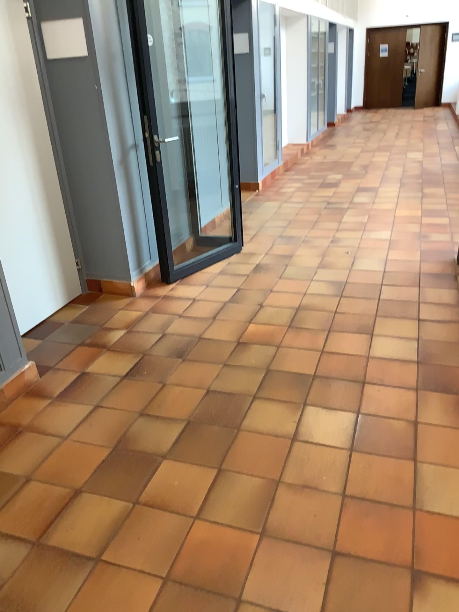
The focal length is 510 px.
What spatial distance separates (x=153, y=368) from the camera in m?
2.84

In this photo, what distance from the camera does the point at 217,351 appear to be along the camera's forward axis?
9.75 feet

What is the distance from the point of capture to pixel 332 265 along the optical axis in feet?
13.4

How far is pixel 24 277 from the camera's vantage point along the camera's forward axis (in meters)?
3.20

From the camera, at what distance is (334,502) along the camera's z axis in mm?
1884

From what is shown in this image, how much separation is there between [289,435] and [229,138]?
284 cm

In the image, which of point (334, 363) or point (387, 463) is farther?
point (334, 363)

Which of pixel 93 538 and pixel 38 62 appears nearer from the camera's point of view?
pixel 93 538

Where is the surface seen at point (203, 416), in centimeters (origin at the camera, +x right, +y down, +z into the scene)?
(-12, 55, 240)

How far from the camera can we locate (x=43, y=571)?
1.69 metres

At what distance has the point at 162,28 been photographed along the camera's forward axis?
3801 millimetres

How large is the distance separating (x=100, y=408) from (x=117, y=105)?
80.4 inches

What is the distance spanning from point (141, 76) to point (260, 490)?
9.42 feet

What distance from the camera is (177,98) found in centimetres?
408

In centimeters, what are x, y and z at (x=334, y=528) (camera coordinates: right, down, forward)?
(37, 80, 178)

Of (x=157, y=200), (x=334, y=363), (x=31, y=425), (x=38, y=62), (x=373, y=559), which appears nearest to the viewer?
(x=373, y=559)

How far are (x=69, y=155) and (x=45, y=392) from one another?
5.34 ft

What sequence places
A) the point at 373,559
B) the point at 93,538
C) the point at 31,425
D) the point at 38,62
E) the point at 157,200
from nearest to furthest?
the point at 373,559 → the point at 93,538 → the point at 31,425 → the point at 38,62 → the point at 157,200

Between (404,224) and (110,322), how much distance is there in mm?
3043

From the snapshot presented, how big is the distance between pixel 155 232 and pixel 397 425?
7.27 feet

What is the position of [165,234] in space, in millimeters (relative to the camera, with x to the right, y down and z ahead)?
(-478, -489, 3822)

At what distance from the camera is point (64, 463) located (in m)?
2.16
